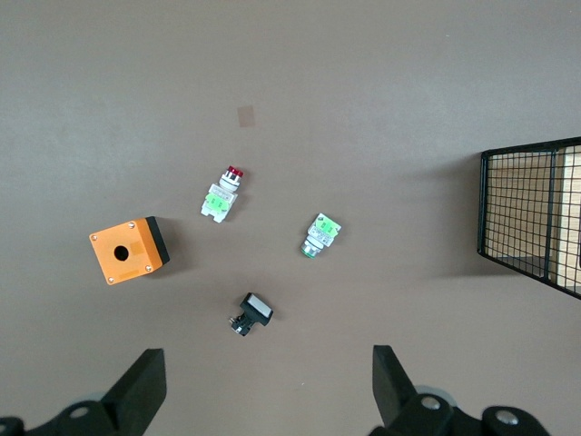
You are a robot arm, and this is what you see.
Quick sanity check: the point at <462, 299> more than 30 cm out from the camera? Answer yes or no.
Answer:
Yes.
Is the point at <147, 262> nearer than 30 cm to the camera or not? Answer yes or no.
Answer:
No.
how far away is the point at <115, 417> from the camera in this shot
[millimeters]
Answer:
111 mm from the camera.
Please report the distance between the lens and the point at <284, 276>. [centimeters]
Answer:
It's about 55.5 cm away.
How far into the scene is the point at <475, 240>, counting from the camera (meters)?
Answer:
That's 0.539 m.
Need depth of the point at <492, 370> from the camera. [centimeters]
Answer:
Estimated at 56.8 cm.
